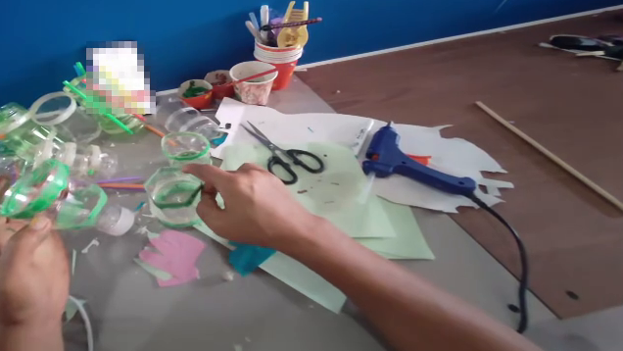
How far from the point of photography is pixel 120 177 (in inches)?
15.09

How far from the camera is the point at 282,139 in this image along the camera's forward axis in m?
0.474

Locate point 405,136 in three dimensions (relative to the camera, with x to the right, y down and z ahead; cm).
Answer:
(12.2, -7.6, 51.5)

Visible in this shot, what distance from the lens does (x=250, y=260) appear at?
14.69 inches

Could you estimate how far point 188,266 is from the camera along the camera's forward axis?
0.351 m

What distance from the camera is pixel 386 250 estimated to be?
41.0cm

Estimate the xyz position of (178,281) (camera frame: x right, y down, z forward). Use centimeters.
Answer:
(-13.5, 14.9, 34.2)

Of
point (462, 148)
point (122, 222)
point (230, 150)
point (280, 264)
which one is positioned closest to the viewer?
point (122, 222)

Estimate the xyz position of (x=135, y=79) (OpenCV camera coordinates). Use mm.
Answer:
(-238, -175, 381)

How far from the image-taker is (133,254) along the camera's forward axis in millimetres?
345

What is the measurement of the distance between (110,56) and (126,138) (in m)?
0.173

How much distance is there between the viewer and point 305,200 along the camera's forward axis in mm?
426

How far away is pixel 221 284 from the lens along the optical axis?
1.157ft

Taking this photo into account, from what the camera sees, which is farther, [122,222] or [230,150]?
[230,150]

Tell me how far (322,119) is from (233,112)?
136 mm

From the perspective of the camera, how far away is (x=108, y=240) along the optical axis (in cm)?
34.6

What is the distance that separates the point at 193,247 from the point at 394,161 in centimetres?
27.5

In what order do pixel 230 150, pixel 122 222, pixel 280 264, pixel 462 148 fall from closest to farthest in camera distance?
pixel 122 222 → pixel 280 264 → pixel 230 150 → pixel 462 148

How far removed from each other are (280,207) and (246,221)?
0.034 m

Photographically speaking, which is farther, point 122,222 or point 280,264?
point 280,264

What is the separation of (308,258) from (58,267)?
0.669 feet

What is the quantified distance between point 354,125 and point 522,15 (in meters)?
0.522
